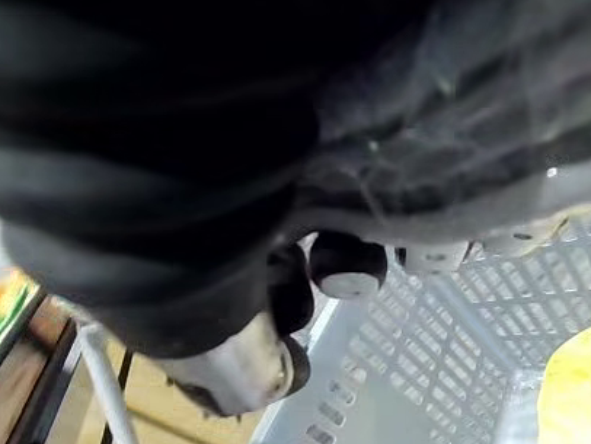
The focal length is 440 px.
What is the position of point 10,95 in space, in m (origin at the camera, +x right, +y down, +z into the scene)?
(-0.029, -0.013, 0.052)

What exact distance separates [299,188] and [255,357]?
0.112ft

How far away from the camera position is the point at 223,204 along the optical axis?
2.49 inches

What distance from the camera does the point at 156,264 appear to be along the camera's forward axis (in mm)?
64

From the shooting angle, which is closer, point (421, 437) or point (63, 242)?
point (63, 242)

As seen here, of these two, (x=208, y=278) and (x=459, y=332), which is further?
(x=459, y=332)

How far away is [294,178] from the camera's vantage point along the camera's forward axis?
7.1cm

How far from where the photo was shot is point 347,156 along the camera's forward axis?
7.0 cm

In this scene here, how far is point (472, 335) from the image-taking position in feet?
0.938

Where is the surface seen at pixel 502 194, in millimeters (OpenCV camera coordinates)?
(31, -4, 64)

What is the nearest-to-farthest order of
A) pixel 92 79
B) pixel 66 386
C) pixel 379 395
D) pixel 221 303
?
pixel 92 79
pixel 221 303
pixel 379 395
pixel 66 386

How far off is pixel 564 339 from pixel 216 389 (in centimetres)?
27.4

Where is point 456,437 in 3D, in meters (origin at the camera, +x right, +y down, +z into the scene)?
(0.105, 0.140, 0.264)

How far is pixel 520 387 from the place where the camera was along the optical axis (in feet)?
0.998

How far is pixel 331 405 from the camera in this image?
0.207 m

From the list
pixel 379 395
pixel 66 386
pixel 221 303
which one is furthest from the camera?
pixel 66 386

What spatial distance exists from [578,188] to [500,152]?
0.038ft

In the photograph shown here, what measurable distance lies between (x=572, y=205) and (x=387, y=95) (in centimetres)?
3.1

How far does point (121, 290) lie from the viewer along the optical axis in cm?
6.5

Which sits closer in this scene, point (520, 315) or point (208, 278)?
point (208, 278)

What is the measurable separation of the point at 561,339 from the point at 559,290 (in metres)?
0.046

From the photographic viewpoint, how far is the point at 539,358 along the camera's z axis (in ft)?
0.973

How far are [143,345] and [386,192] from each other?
4.9cm
